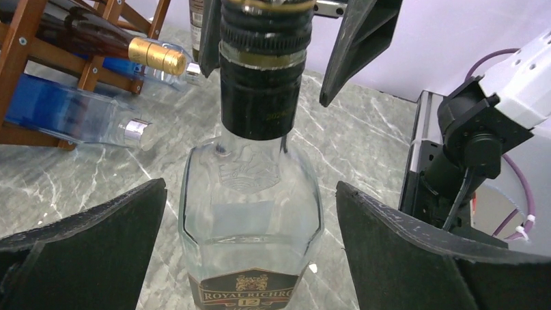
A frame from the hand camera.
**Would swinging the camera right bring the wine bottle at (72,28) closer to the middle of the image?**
no

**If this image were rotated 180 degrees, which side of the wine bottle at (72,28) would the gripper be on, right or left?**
left

